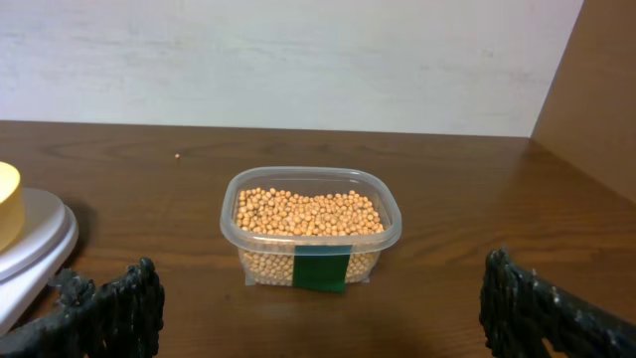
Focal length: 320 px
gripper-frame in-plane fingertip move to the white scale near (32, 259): Left by 23.5 cm, down by 10.0 cm.
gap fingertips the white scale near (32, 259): 29.1 cm.
